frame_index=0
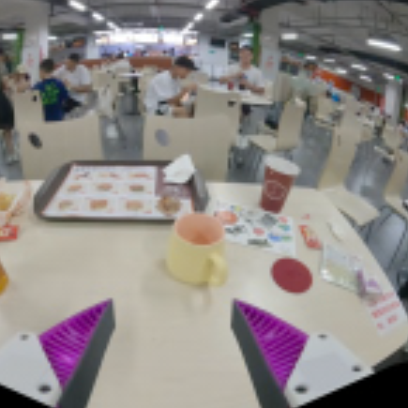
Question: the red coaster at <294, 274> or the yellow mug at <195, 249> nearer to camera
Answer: The yellow mug.

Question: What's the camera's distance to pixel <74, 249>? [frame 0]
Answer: 426 millimetres.

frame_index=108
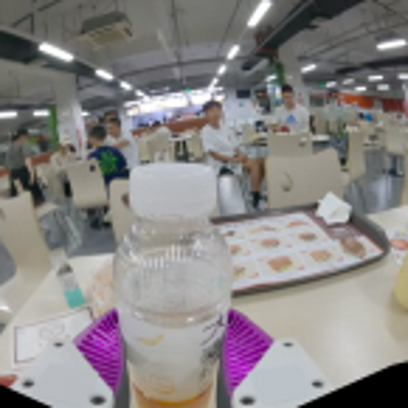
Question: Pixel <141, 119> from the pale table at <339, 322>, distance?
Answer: 7980 millimetres.

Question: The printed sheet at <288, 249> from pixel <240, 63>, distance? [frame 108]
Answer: 8271 millimetres.

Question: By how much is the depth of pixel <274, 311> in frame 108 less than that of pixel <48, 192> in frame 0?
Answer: 213 millimetres.

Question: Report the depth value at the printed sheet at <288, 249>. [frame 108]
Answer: 465 millimetres.

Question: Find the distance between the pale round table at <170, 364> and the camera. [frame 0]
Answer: 274 millimetres.

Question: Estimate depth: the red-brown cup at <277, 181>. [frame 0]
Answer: 572 millimetres.

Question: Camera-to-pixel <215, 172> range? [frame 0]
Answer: 999 millimetres.

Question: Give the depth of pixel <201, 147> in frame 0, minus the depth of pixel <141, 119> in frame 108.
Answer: -6462 millimetres.

